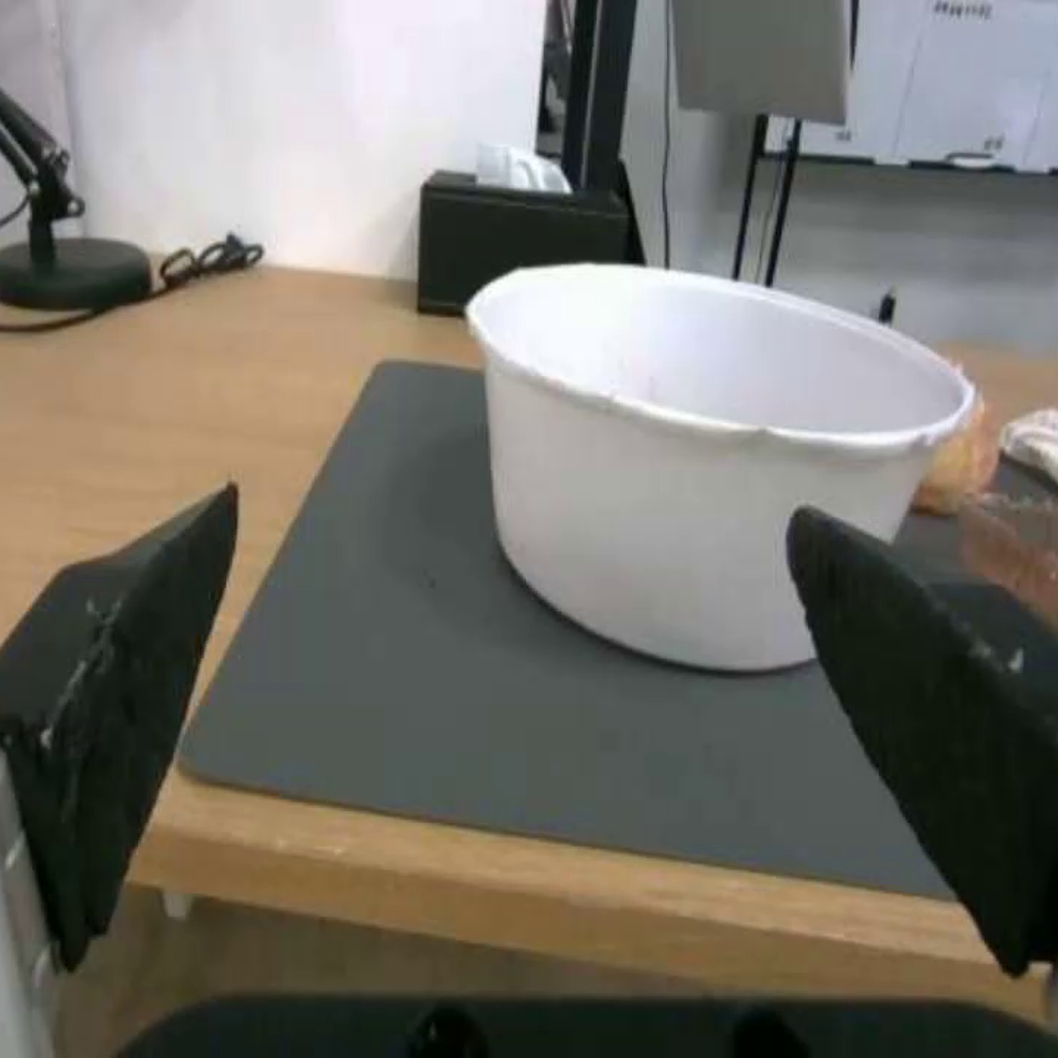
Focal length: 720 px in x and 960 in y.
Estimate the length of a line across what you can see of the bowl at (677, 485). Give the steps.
True span ≈ 21.2 cm
Edge pixels: (626, 645), (743, 284)
Span in pixels = √((743 − 626)² + (645 − 284)²) = 379 px
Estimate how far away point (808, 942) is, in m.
0.233
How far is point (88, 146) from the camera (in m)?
0.843
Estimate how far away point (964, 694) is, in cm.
8.6
